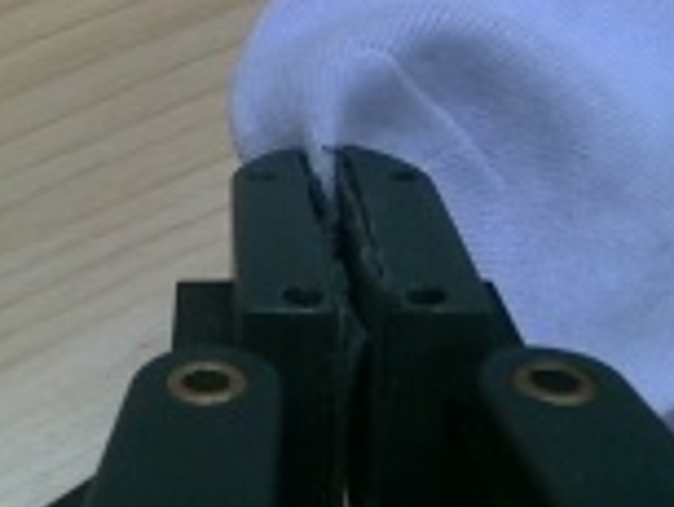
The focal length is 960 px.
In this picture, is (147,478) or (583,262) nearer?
(147,478)

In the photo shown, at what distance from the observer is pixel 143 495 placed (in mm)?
61

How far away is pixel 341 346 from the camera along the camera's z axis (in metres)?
0.079

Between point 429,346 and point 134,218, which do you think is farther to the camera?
point 134,218

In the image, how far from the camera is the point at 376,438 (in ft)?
0.255

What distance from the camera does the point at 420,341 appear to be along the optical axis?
76mm

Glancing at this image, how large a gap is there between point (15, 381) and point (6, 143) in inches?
1.93

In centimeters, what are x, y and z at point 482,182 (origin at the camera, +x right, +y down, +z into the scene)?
(1.5, -0.8, 10.4)

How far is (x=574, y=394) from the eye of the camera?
73 mm

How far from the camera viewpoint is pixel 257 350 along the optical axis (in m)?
0.078

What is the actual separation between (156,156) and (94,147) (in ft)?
0.041

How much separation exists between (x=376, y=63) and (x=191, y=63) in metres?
0.113

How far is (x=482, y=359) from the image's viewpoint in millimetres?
76

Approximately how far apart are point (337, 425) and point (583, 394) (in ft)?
0.063

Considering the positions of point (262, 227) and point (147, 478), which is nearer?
point (147, 478)

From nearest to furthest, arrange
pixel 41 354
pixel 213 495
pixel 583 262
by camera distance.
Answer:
1. pixel 213 495
2. pixel 583 262
3. pixel 41 354

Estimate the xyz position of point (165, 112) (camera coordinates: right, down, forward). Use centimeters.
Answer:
(-3.6, -2.9, 19.4)

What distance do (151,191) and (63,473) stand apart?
5.6 centimetres

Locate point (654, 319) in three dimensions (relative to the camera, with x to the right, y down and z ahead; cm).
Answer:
(3.8, 0.8, 12.2)

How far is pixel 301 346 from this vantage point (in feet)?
0.256

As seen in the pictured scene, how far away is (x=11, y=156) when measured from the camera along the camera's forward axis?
18.4 centimetres

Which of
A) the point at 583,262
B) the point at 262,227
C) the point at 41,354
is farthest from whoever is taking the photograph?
the point at 41,354
